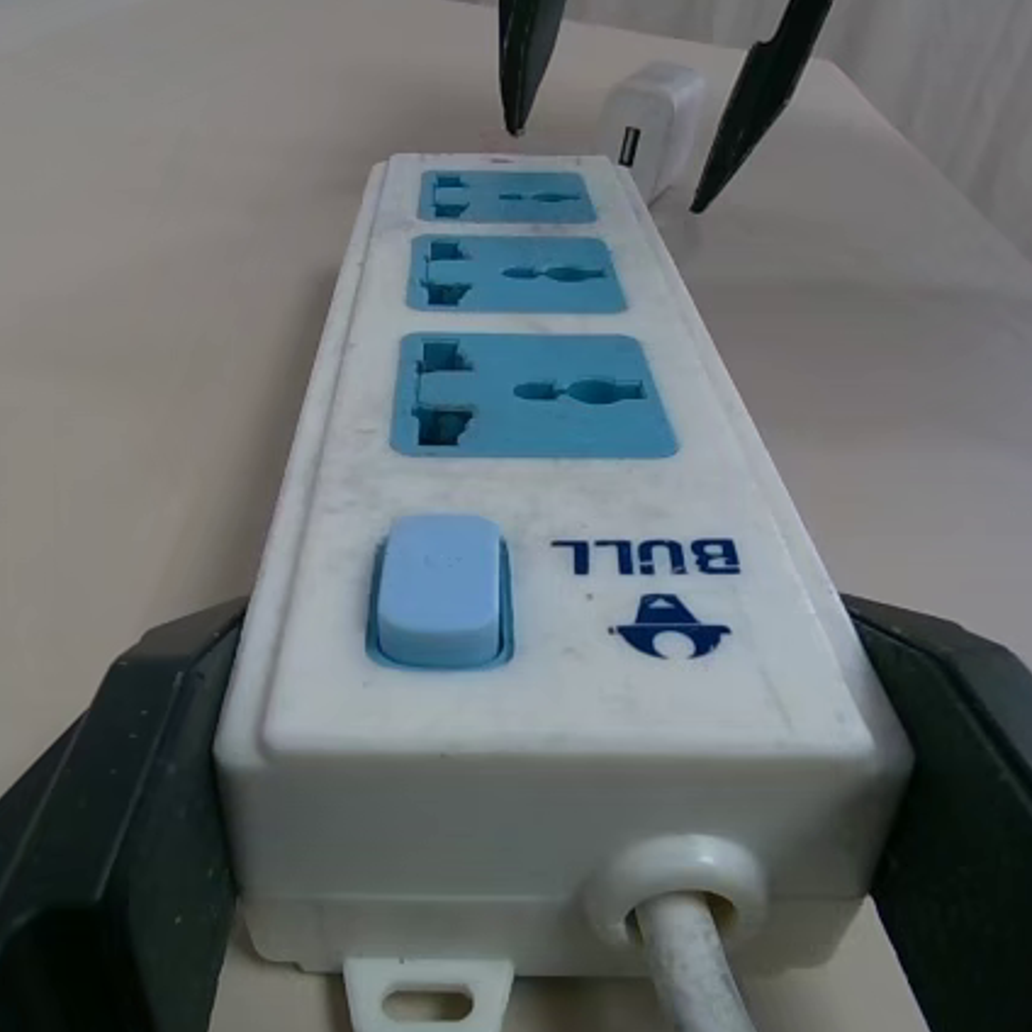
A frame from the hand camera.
Always grabbing the rightmost remaining item in view, which of the white charger near (x=648, y=122) or the blue rocker switch near (x=444, y=597) gets picked second?
The blue rocker switch

Measured horizontally, which is nearer the right border of the photo: the blue rocker switch near (x=444, y=597) or the white charger near (x=648, y=122)?
The white charger

Suppose we store range-from-camera for the white charger near (x=648, y=122) and the blue rocker switch near (x=444, y=597). Which gets the minimum of the two ranges, the blue rocker switch near (x=444, y=597) or the white charger near (x=648, y=122)?
The blue rocker switch

If the camera focused exactly on the power strip near (x=551, y=687), would the white charger near (x=648, y=122) be blurred because it lies in front of the focus or behind the focus?
Behind the focus

